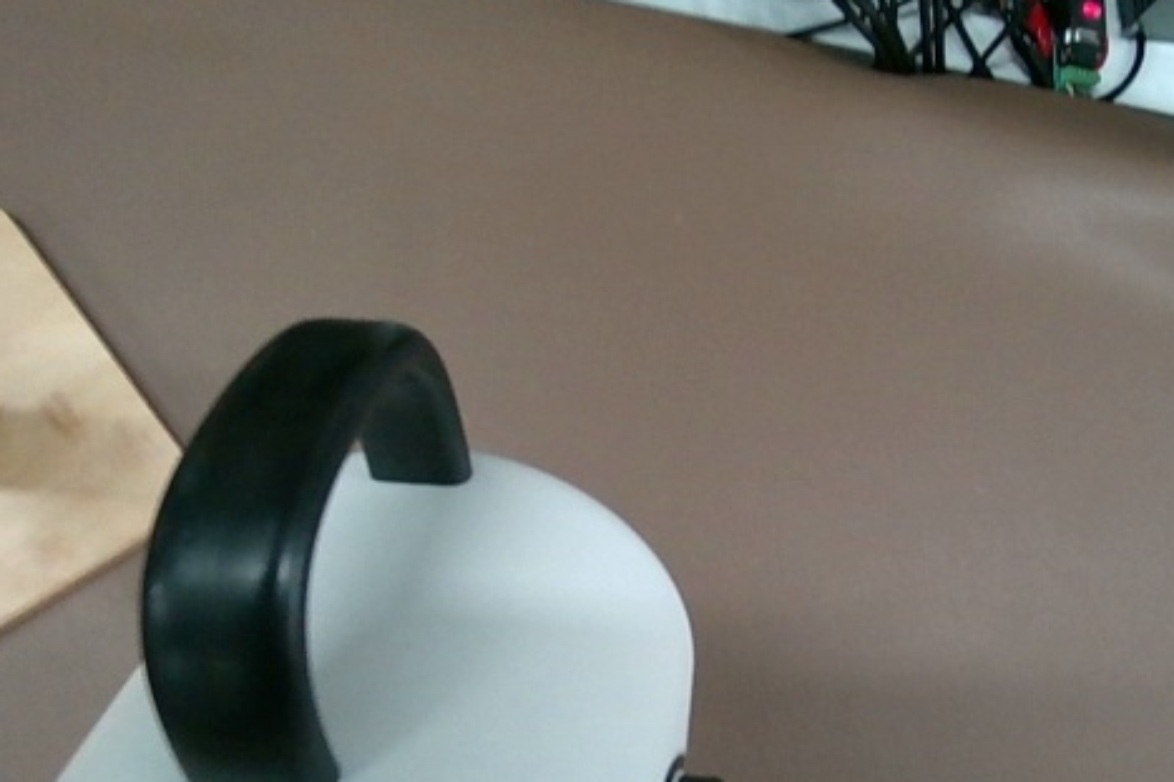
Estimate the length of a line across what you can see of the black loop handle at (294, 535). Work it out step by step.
Real size ≈ 5.5 cm
Edges: (188, 780), (387, 324)
Size in the image = sqrt((387 - 188)^2 + (780 - 324)^2) = 498 px
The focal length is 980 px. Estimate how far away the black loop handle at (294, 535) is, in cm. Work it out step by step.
Distance = focal length * real size / size in the image = 980 * 5.5 / 498 = 10.8 cm
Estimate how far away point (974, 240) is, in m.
0.542
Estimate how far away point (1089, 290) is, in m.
0.556
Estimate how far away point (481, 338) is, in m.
0.470
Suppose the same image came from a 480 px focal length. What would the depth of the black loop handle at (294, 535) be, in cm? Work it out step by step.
Distance = focal length * real size / size in the image = 480 * 5.5 / 498 = 5.3 cm
